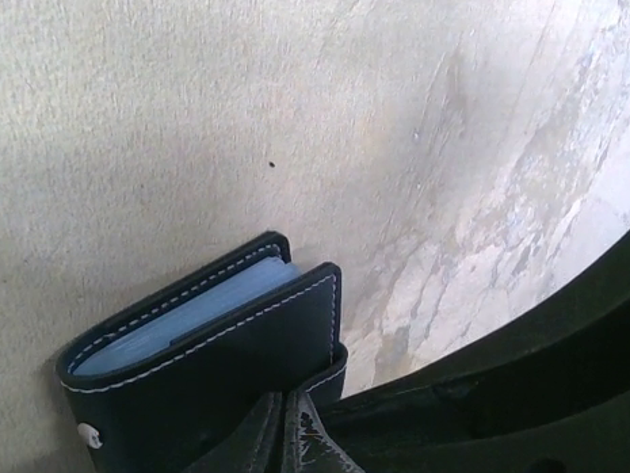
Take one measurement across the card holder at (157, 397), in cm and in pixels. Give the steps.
True size: about 7.5 cm
Edges: (79, 423), (339, 298)
Size in the image = sqrt((339 - 79)^2 + (423 - 298)^2) = 288 px
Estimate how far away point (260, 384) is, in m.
0.144
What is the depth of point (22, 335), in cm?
10.9
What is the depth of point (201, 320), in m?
0.130
